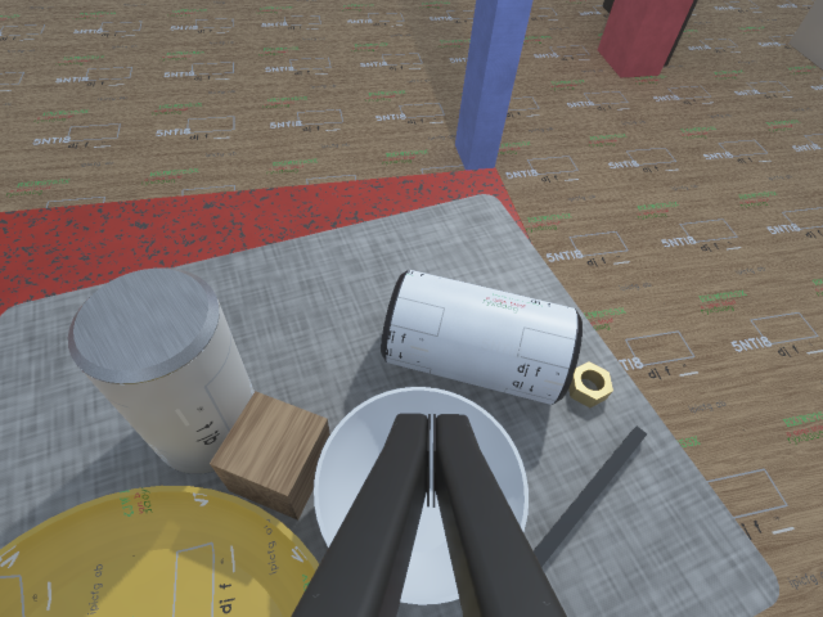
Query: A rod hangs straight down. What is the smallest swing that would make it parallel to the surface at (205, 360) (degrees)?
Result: 0 degrees
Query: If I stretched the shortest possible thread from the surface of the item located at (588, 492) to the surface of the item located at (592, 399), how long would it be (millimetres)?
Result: 26 millimeters
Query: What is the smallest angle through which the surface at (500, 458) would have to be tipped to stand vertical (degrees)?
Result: 27 degrees
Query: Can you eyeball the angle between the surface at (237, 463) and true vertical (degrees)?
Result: 90 degrees
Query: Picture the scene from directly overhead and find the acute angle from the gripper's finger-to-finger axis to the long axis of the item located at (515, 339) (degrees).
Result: 13 degrees
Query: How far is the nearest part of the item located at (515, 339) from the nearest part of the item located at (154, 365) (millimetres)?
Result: 84 millimeters
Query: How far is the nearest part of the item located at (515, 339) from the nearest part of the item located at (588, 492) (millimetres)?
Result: 46 millimeters
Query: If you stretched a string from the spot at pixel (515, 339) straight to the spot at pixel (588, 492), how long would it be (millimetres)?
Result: 103 millimeters
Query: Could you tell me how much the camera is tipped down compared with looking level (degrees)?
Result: 53 degrees
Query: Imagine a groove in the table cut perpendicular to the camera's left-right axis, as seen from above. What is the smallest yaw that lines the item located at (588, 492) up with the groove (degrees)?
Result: 41 degrees
